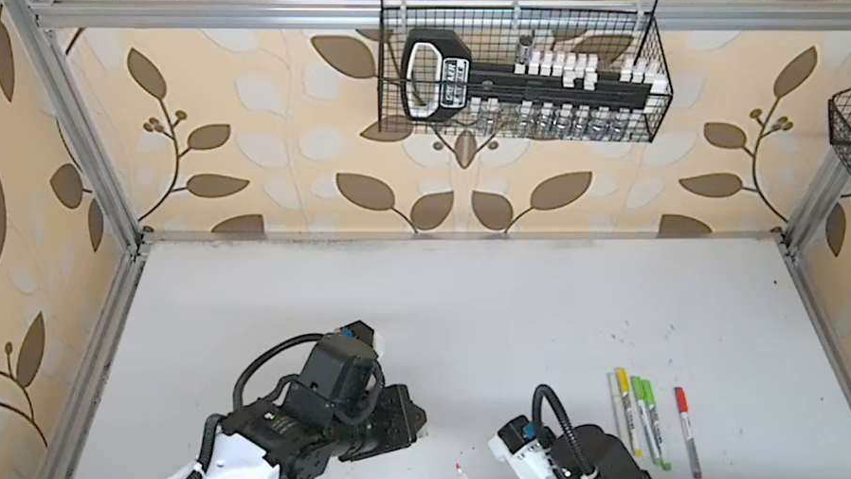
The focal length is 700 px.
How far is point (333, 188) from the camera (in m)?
1.203
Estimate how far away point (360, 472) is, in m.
0.955
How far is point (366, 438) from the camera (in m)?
0.713
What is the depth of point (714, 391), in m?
1.032
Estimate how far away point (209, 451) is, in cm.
55.1
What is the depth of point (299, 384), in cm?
65.1
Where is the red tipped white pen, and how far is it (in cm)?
(687, 425), 98.3 cm
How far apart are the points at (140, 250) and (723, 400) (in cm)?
101.3
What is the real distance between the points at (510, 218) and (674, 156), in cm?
29.2
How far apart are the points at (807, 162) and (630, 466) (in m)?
0.766
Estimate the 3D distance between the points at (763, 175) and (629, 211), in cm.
22.1
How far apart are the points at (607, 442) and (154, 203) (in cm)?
94.2
